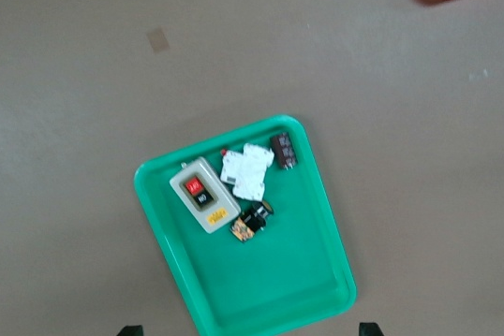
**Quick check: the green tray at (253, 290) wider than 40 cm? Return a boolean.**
false

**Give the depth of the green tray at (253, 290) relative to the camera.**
60.2 cm

